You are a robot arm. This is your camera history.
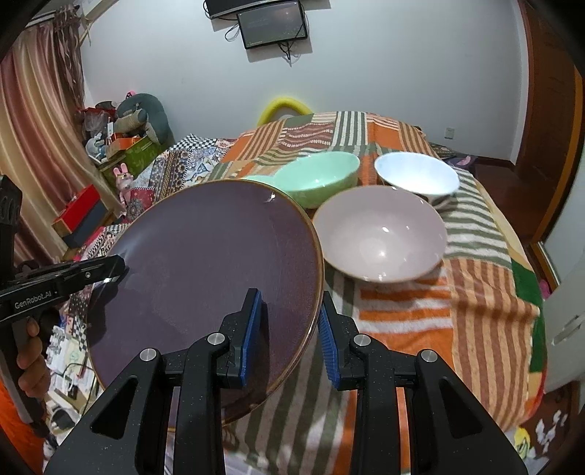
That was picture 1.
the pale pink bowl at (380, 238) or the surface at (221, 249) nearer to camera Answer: The surface at (221, 249), by the look of it.
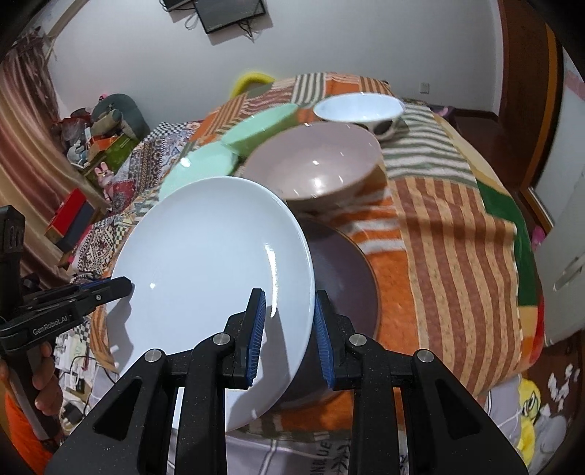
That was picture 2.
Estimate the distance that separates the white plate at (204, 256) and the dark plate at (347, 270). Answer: It's about 0.122 metres.
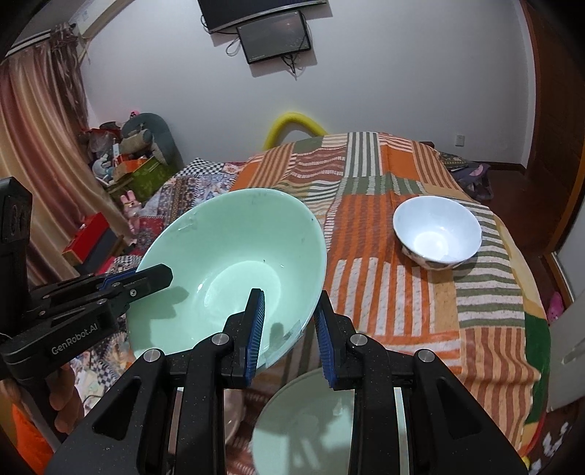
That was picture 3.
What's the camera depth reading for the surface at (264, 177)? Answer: Estimated at 0.721 metres.
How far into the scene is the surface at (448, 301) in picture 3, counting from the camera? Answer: Depth: 0.236 metres.
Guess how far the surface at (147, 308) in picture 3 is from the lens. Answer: 0.142 metres or so.
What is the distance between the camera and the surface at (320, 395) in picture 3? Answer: 0.213 metres, roughly.
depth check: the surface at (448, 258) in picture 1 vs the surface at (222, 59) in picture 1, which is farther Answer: That would be the surface at (222, 59) in picture 1.
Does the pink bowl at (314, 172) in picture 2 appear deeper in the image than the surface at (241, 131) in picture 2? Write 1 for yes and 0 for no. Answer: 0
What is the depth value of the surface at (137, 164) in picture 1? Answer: 1.261 metres.
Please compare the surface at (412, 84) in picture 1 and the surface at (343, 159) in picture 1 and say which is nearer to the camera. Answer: Should be the surface at (343, 159) in picture 1.
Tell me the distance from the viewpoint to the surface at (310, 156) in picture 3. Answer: Depth: 0.699 metres.
